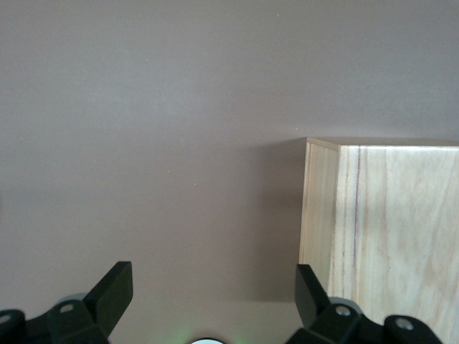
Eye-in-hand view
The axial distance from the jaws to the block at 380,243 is 26.3 centimetres.
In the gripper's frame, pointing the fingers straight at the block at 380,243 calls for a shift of 24.2 centimetres right and 6.8 centimetres down.
